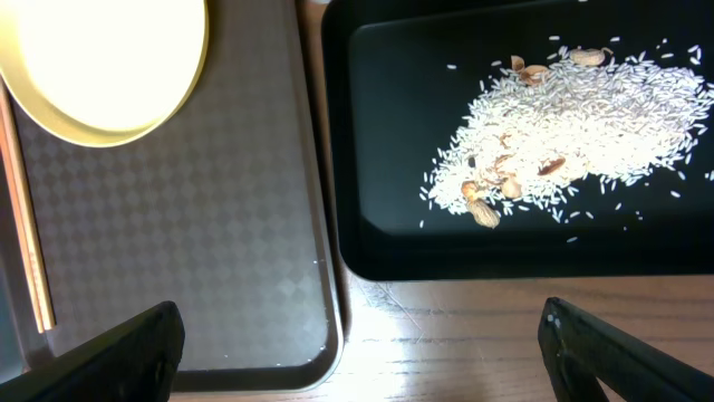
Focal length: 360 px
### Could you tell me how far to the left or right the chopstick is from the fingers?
It comes to 29.0cm to the left.

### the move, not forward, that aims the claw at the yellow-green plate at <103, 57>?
Correction is 20.6cm to the left and 5.5cm up.

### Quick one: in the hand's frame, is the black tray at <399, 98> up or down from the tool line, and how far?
Offset is 2.9cm up.

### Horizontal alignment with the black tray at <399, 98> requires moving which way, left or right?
Right, judging by the image.

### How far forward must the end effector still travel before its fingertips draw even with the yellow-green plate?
About 24.0cm.

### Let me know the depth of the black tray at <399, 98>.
Looks like 26.1cm.

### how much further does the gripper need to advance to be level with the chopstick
19.4cm more.

